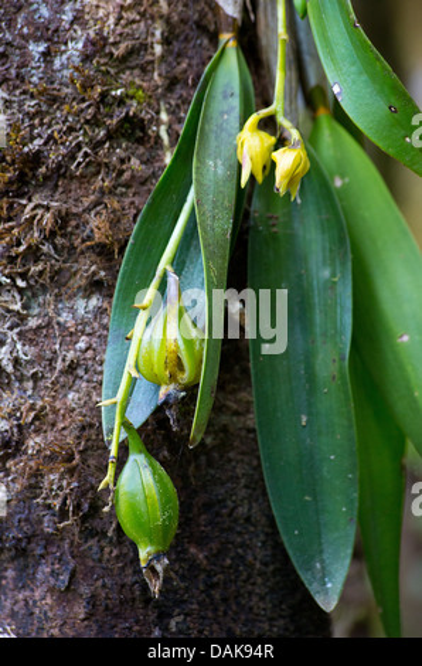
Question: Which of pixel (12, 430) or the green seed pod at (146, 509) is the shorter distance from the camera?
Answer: the green seed pod at (146, 509)

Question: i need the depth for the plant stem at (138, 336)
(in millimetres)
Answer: about 278 millimeters

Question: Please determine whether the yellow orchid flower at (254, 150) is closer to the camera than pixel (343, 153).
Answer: yes

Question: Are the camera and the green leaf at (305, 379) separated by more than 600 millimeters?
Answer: no

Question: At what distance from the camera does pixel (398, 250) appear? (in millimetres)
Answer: about 331 millimeters

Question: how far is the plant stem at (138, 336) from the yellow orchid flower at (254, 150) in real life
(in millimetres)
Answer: about 64 millimeters

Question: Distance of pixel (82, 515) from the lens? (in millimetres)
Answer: about 307 millimeters

